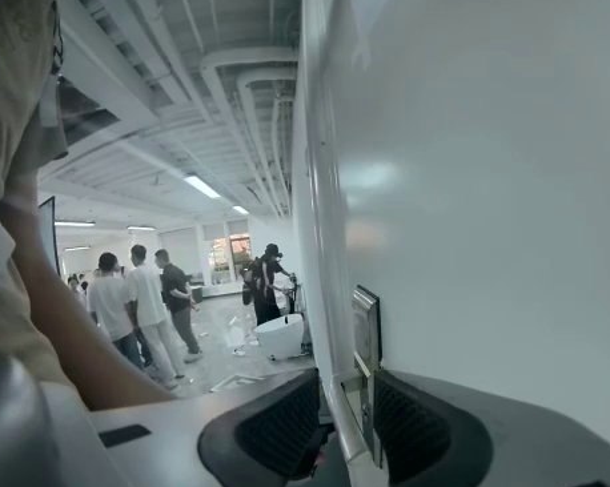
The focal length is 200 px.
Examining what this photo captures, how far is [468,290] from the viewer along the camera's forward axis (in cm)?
7.7

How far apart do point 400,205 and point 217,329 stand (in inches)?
168.33

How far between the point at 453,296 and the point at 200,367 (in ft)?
10.478

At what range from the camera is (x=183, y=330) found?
2635 mm

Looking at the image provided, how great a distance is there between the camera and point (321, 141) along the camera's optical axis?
36.1 centimetres

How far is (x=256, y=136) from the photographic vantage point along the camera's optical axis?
5.689 feet

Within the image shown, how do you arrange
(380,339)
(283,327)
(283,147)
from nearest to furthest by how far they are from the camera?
(380,339)
(283,147)
(283,327)

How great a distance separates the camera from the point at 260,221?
14.095 feet

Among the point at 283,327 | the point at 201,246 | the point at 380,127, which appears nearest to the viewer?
the point at 380,127

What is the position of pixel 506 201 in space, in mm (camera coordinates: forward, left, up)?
(54, -76, 19)

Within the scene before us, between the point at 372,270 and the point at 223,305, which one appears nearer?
the point at 372,270

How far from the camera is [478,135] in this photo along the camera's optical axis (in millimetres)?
64

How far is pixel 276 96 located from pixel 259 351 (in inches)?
116.43

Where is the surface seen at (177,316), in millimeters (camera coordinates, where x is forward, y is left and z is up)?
(2600, 1840, -962)

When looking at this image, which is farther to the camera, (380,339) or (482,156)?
(380,339)

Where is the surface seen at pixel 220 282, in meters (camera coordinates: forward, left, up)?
(4.287, 1.855, -0.813)

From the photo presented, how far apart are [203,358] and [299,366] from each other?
1.512 meters

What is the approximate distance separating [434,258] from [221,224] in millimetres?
4526

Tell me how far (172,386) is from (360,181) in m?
2.940

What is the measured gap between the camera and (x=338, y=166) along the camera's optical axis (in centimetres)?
30.7

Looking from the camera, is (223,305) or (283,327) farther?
(223,305)

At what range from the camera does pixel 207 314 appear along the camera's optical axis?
4386 millimetres

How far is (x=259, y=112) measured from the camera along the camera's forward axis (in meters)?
1.560
